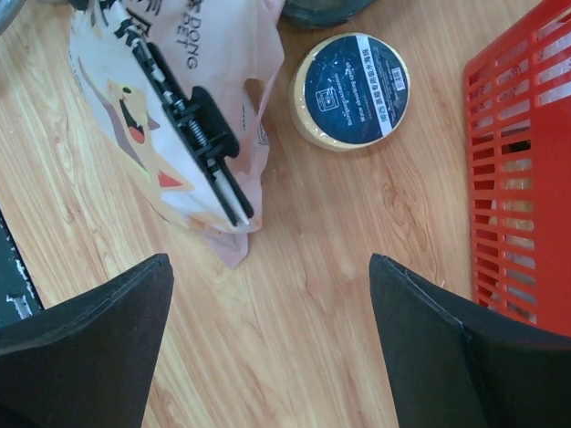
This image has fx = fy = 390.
am I lined up on the bag located at x=214, y=36 to within 5 centimetres
A. No B. Yes
B

Would the bag located at x=214, y=36 remain out ahead of the end effector after it moves 6 centimetres forward?
A. No B. Yes
B

